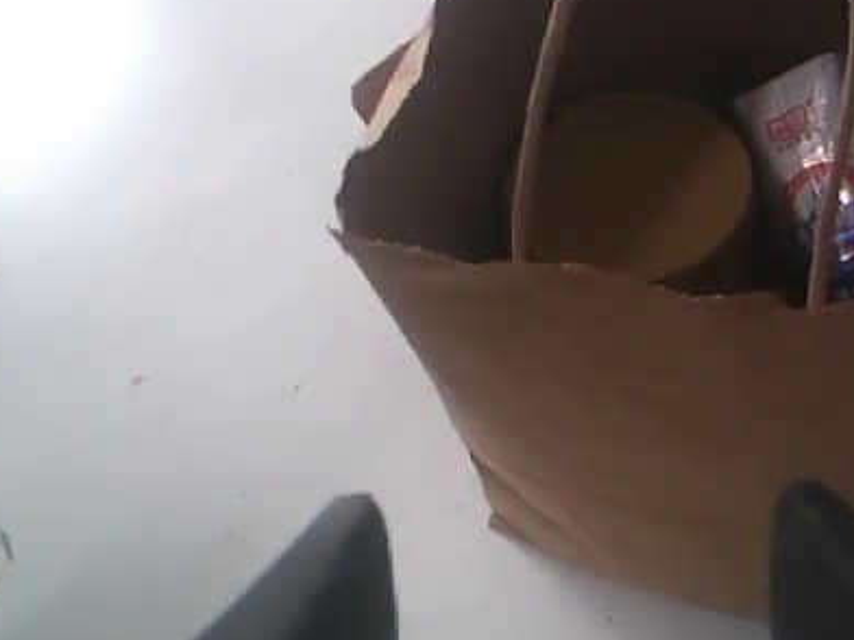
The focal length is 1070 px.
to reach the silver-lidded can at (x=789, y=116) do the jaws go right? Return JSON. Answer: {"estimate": true}
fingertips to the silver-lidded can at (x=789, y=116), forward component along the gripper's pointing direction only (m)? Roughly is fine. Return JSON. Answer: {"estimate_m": 0.29}
